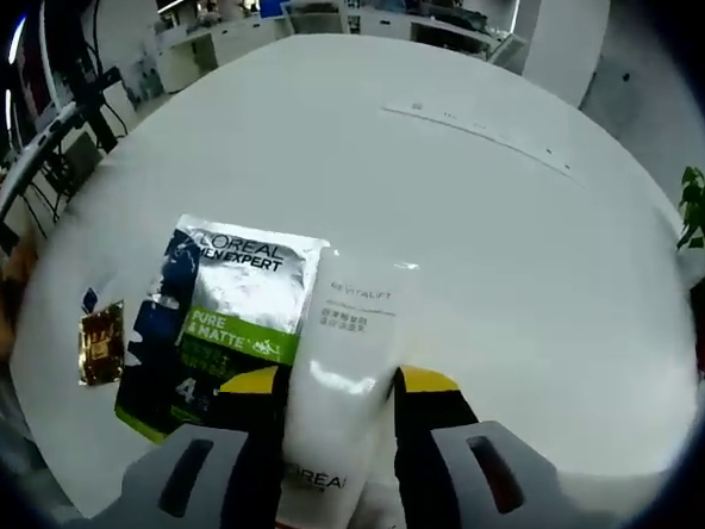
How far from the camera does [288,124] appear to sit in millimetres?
240

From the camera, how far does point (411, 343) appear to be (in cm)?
13.4

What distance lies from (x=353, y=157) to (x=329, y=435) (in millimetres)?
206

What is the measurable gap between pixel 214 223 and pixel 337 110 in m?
0.194

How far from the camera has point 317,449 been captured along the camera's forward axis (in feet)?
0.307

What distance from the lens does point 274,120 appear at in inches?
9.67

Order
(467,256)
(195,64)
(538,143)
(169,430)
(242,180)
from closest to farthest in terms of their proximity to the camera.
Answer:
(169,430), (467,256), (242,180), (538,143), (195,64)

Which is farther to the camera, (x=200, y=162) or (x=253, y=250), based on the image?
(x=200, y=162)

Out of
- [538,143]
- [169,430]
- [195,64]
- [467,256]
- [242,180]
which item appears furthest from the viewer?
[195,64]

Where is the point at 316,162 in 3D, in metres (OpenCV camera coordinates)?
(-0.031, -0.088, 0.205)

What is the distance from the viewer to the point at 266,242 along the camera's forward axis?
6.36 inches

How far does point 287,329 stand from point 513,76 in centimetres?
85.3

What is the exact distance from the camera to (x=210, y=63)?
2214 millimetres

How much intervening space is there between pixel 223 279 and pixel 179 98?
0.461 meters

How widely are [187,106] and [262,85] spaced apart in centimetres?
13.8

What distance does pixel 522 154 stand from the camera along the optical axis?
0.776 feet

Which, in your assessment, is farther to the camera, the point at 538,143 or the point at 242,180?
the point at 538,143

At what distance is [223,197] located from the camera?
0.185m

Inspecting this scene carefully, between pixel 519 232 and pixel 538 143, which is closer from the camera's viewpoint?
pixel 519 232

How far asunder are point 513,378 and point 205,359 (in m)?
0.186

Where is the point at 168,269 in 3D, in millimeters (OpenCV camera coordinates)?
(-133, 5, 148)

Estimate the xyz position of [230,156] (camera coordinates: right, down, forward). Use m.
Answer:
(-0.120, -0.107, 0.212)

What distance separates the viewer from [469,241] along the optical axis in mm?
169
